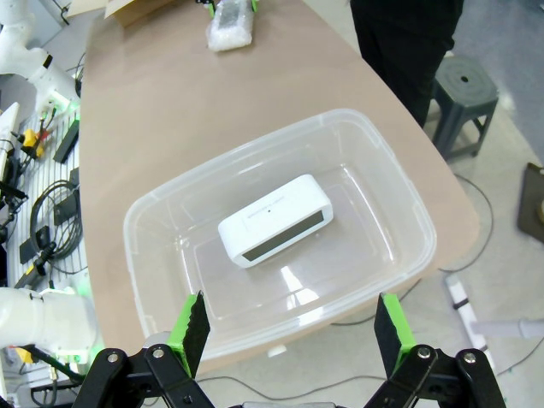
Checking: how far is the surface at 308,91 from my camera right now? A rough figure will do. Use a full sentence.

The surface at 308,91 has a depth from the camera of 0.50 meters.

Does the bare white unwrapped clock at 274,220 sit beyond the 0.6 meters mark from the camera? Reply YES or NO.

NO.

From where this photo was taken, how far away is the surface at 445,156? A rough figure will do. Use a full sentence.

The camera is separated from the surface at 445,156 by 1.26 meters.

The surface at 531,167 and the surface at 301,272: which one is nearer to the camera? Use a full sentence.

In the comparison between the surface at 531,167 and the surface at 301,272, the closer to the camera is the surface at 301,272.

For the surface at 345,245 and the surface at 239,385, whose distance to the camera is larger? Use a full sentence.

Depth comparison of the surface at 345,245 and the surface at 239,385: the farther is the surface at 239,385.

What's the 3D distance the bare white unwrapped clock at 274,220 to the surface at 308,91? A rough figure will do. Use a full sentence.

The surface at 308,91 lies at a distance from the bare white unwrapped clock at 274,220 of about 0.26 meters.

